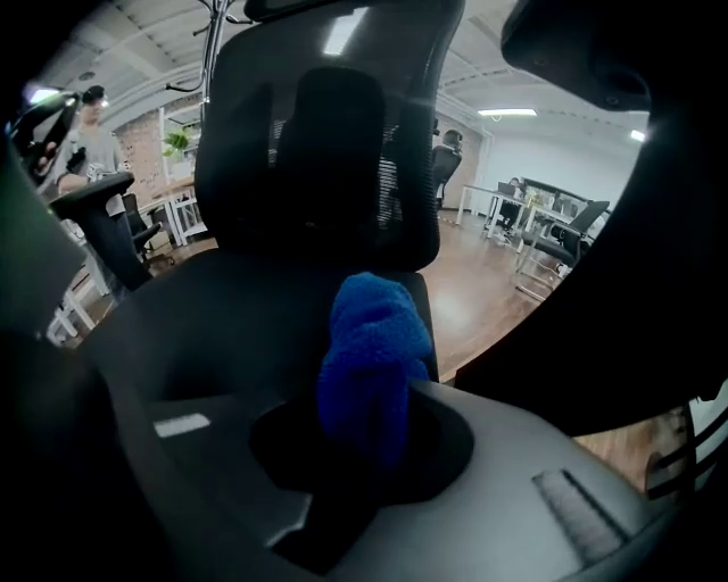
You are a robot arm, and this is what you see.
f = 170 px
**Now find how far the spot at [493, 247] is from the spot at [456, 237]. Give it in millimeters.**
511

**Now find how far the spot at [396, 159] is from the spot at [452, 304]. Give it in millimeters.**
1017

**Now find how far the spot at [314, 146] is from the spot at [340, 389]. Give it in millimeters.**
266

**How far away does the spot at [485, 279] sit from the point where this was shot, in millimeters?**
1296

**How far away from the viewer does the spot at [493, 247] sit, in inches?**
75.8

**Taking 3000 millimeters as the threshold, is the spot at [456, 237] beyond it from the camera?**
No.

